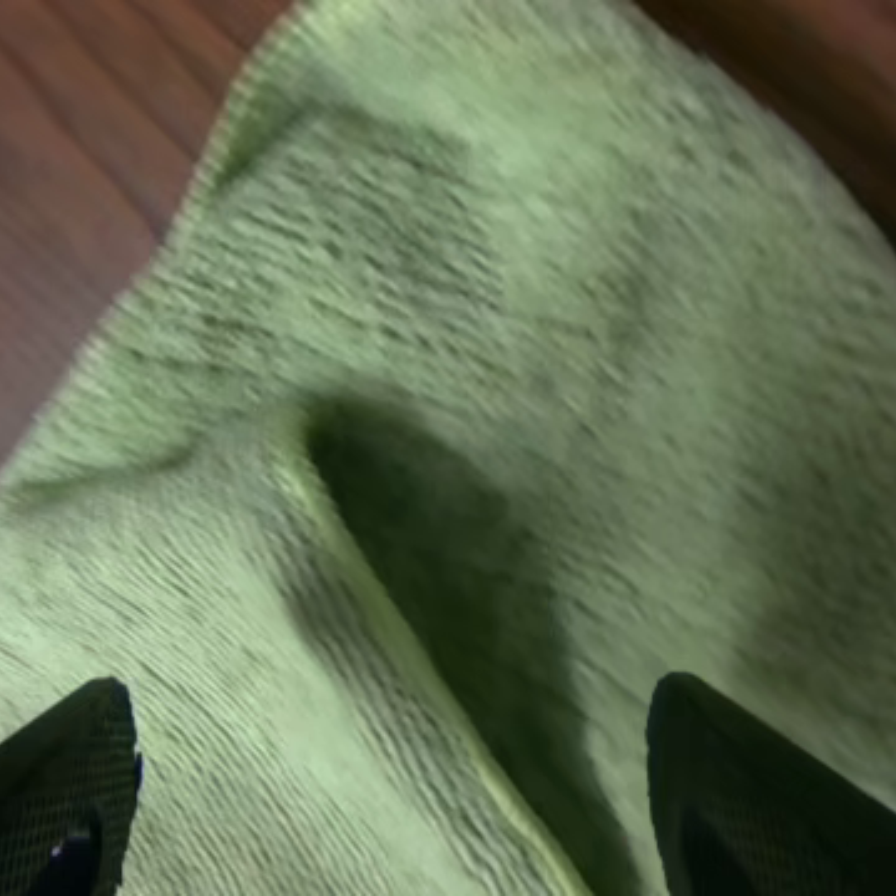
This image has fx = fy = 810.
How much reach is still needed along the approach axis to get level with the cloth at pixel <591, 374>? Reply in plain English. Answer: The fingertips would come level with the cloth at pixel <591, 374> after a forward move of 36mm.
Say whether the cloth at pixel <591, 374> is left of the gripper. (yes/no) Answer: no
